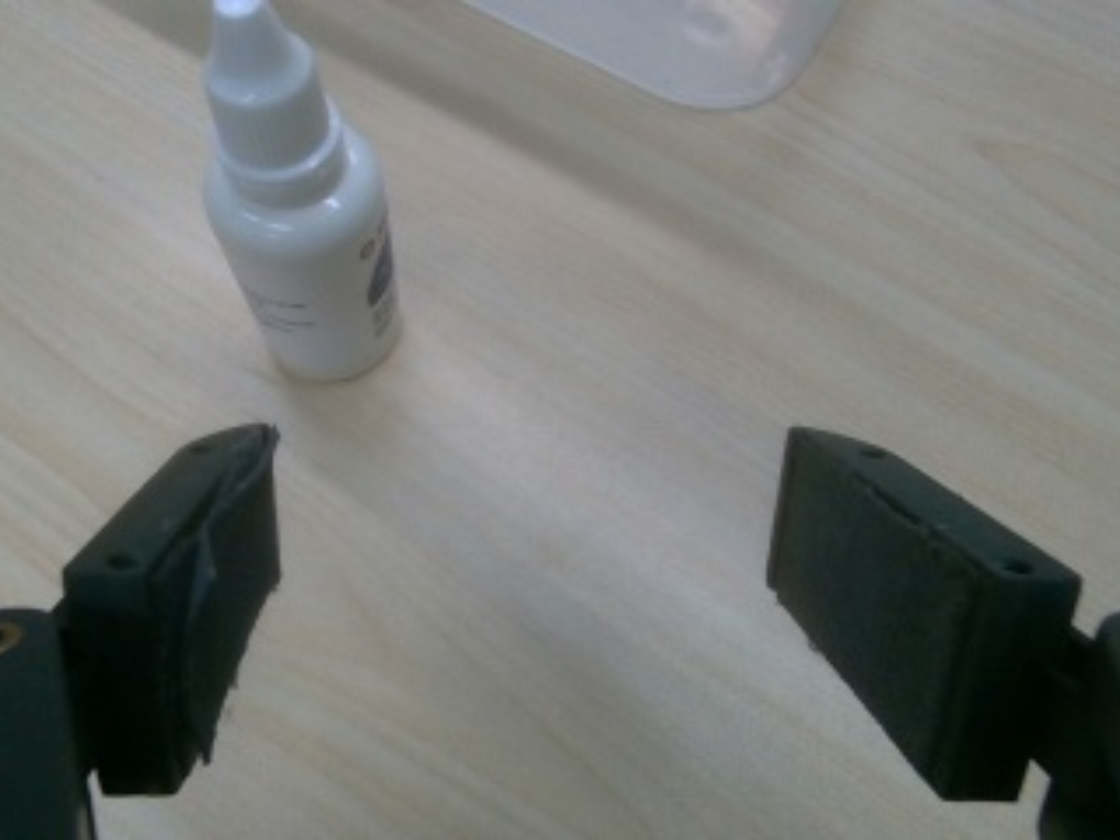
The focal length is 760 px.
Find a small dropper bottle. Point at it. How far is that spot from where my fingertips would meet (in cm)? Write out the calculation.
Where the fingertips would meet: pixel (513, 464), depth ≈ 11.2 cm
Small dropper bottle: pixel (302, 218), depth ≈ 12.2 cm
Ahead = object depth - fingertip depth = 12.2 - 11.2 = 1.0 cm
Right of the fingertips ≈ -3.3 cm
Down from the fingertips ≈ -3.9 cm
Total distance = √(ahead² + right² + down²) = √(1.0² + (-3.3)² + (-3.9)²) = 5.2 cm
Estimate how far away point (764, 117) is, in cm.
19.8
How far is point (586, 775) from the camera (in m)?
0.142
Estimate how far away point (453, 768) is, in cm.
14.3
